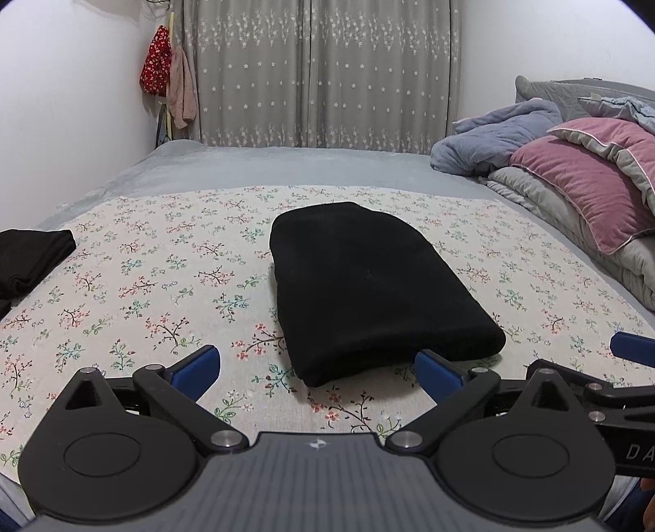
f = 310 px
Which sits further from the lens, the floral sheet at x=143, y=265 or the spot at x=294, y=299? the floral sheet at x=143, y=265
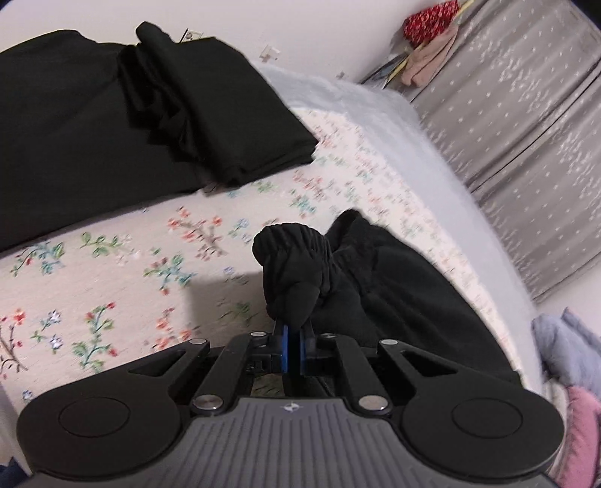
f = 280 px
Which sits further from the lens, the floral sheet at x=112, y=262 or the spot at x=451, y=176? the spot at x=451, y=176
